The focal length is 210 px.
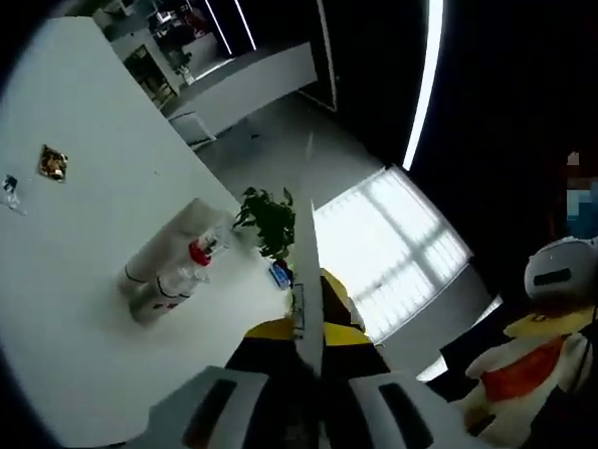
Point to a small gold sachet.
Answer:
(51, 163)

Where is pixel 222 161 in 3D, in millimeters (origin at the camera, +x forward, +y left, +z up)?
(3273, 1278, 1046)

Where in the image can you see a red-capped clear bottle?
(200, 251)

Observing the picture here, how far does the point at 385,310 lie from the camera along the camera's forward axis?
2.117m

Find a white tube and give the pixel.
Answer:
(170, 243)

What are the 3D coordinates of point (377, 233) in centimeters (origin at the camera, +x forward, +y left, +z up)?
(247.7, -95.9, -10.3)

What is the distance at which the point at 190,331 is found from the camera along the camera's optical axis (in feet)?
1.009

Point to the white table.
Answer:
(71,317)

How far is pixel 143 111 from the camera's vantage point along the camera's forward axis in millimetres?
591

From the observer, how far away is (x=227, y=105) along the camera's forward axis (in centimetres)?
246.8

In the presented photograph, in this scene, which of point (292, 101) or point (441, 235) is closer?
point (441, 235)

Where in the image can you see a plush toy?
(525, 363)

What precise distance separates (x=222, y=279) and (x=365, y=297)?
203.8 centimetres

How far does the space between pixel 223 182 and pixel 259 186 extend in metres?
0.635

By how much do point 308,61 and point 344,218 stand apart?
7.837ft

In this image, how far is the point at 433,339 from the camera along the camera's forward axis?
5.780 feet

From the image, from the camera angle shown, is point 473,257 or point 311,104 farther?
point 311,104

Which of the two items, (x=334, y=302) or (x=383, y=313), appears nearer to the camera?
(x=334, y=302)

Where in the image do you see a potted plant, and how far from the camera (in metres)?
[268,219], 0.980 metres

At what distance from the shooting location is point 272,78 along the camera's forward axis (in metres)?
2.455

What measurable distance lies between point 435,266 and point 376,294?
2.701 ft

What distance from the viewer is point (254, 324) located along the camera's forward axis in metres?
0.572

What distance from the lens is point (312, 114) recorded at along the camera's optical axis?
3.425 metres
